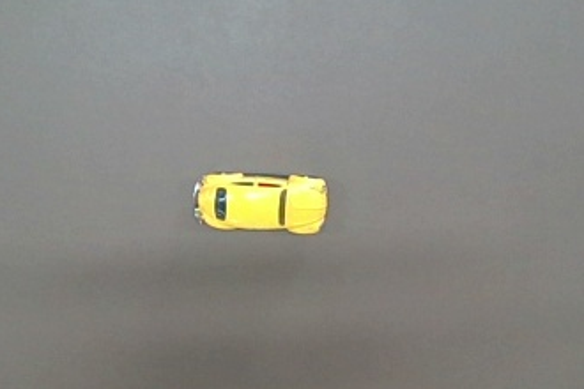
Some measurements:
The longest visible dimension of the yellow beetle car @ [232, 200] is 4 inches.
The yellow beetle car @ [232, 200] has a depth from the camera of 22 inches.
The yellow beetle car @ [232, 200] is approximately 2 inches in width.
